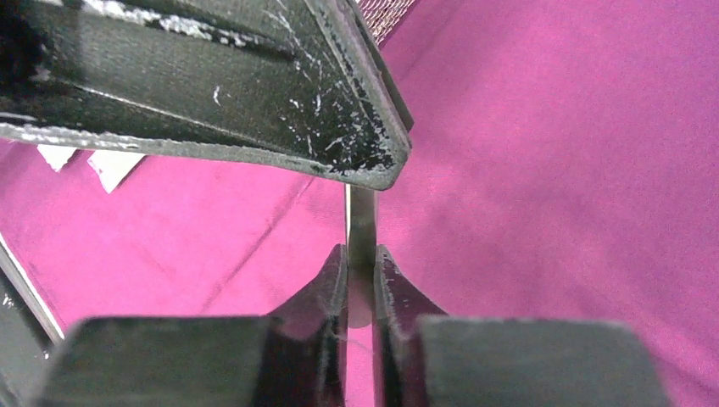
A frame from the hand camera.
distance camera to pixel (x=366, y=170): 3.2 inches
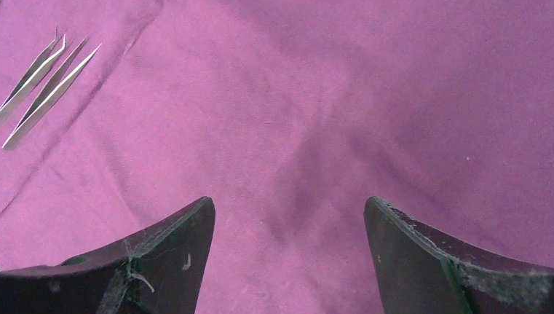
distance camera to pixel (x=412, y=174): 8.6 inches
